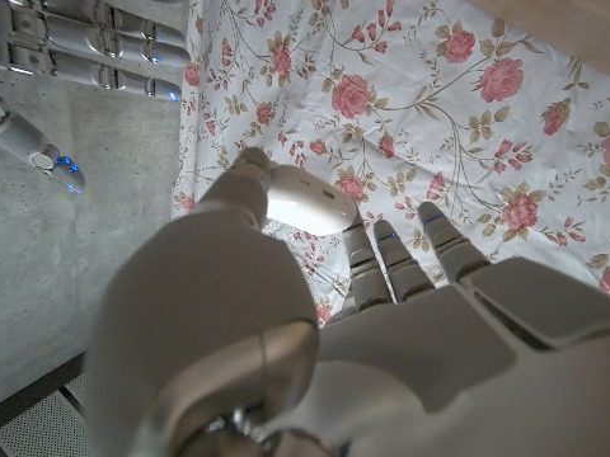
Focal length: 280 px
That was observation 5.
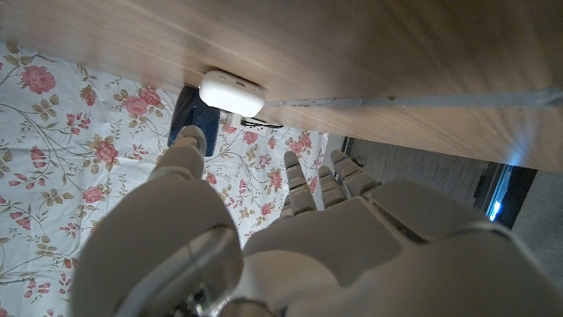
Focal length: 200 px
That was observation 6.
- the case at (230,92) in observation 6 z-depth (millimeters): 170
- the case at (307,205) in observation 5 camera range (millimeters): 146
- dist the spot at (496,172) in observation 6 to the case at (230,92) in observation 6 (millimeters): 1488
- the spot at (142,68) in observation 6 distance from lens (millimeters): 285
